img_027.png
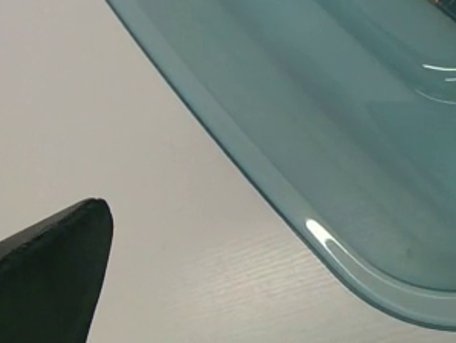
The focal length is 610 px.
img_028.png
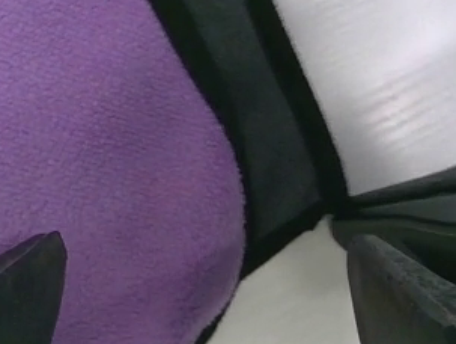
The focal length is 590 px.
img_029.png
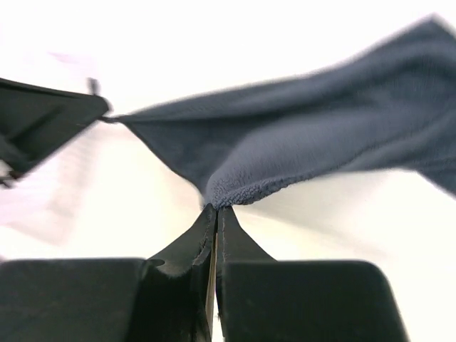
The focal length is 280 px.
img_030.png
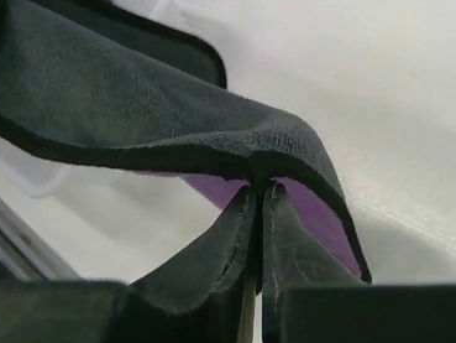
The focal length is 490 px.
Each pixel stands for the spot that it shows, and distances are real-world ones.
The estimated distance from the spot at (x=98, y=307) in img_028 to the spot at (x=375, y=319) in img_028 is 83 mm.
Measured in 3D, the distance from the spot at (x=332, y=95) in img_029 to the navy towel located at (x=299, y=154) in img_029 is 62 mm.
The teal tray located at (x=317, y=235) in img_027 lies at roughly 278 mm from the camera.
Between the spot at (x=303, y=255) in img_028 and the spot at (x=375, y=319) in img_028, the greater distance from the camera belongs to the spot at (x=303, y=255) in img_028.
